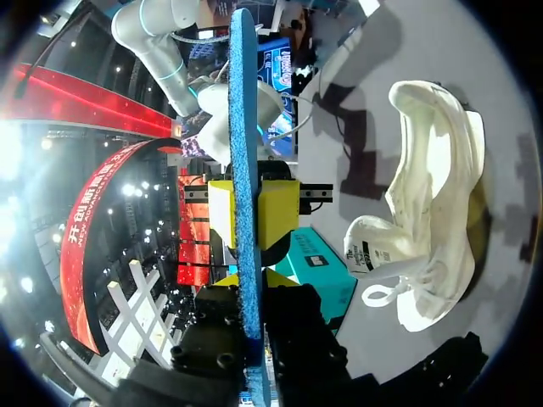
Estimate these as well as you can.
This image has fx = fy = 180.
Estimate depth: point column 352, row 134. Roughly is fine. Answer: Measured from the camera, point column 352, row 134 is 38 centimetres away.
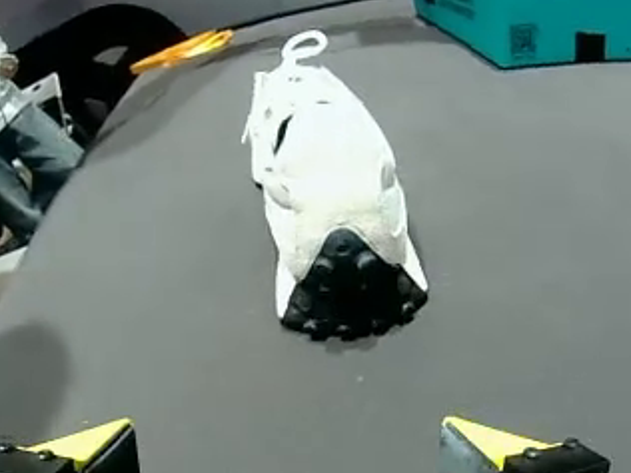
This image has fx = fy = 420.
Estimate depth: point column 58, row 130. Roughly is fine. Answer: Measured from the camera, point column 58, row 130 is 141 centimetres away.
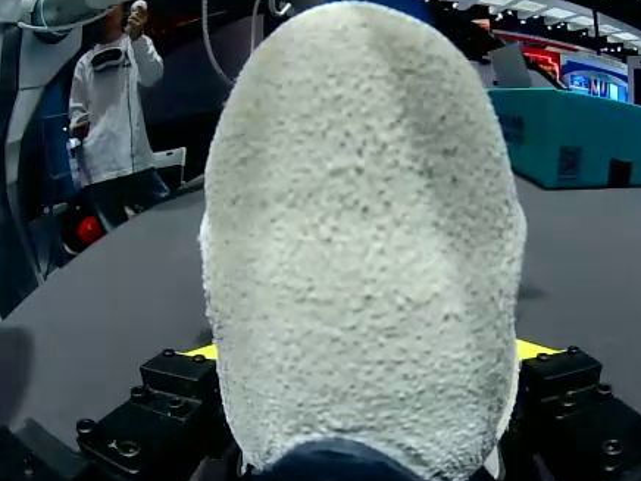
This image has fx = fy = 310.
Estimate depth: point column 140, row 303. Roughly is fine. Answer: Measured from the camera, point column 140, row 303 is 21 centimetres away.
